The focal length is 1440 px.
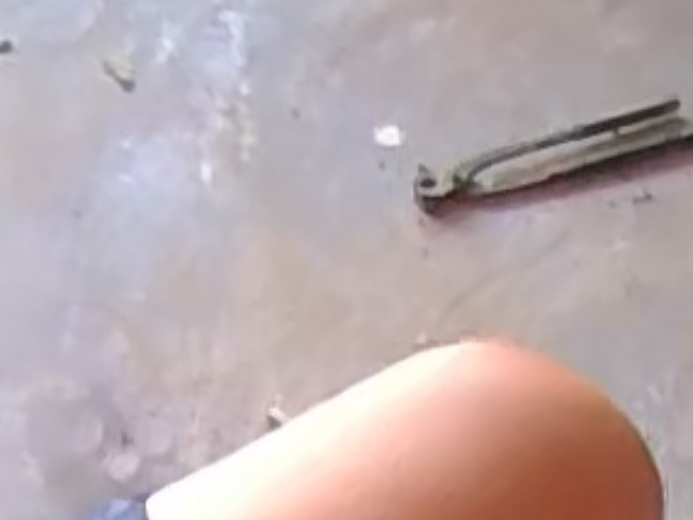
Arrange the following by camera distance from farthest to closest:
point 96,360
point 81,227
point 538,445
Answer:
1. point 81,227
2. point 96,360
3. point 538,445

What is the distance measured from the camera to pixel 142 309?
0.99 meters

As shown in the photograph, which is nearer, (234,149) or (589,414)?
(589,414)

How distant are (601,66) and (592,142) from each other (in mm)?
134

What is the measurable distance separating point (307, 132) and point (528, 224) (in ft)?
0.71

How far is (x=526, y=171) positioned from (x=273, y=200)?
0.19m

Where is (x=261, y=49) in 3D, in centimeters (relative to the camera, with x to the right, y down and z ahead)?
(-7.0, -17.3, 119.6)

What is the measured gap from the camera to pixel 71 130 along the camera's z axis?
116.0 cm

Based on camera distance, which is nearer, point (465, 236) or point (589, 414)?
point (589, 414)

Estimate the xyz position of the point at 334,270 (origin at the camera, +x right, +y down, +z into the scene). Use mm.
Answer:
(-8, 8, 1017)

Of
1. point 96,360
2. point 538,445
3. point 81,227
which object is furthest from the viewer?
point 81,227

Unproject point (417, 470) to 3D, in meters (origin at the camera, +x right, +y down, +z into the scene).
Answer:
(0.021, 0.064, 0.435)

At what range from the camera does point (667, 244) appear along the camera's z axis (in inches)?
38.62

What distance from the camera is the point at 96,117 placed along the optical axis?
1.16 meters

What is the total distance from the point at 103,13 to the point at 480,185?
1.333ft

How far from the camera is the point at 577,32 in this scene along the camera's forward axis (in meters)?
1.15

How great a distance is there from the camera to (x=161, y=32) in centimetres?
120.9

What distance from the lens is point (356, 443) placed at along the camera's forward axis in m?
0.45

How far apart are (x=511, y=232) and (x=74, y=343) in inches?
12.12

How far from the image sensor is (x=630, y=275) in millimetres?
973

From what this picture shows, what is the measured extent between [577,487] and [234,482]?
0.11 meters

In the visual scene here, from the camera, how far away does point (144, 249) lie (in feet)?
3.40
